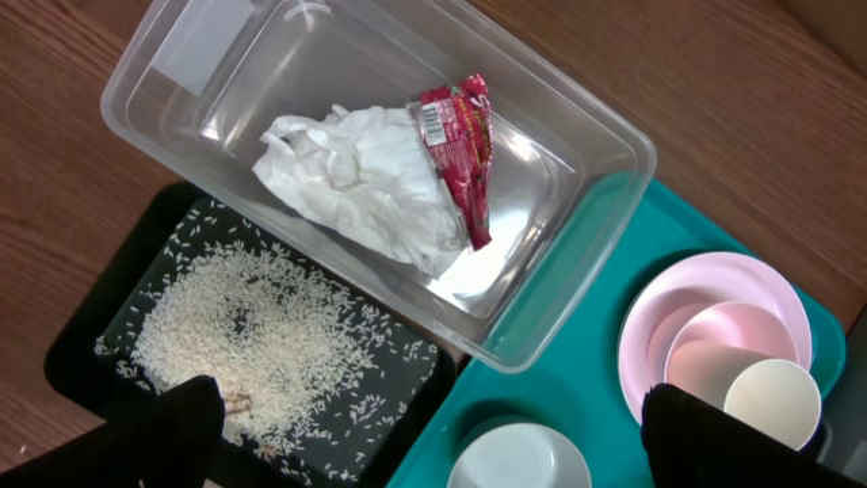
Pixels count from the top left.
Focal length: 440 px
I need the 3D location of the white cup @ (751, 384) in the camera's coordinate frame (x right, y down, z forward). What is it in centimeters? (22.9, 10.1, 31.7)
